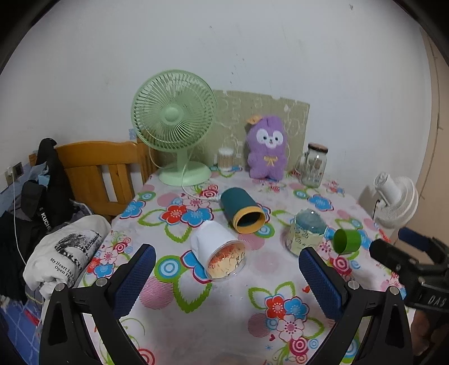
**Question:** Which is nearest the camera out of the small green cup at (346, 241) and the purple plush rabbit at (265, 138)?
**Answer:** small green cup

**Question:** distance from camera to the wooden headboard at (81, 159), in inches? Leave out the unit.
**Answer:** 22.3

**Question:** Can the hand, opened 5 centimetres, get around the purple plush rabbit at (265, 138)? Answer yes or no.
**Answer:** No.

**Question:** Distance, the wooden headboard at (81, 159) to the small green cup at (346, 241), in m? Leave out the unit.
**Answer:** 0.970

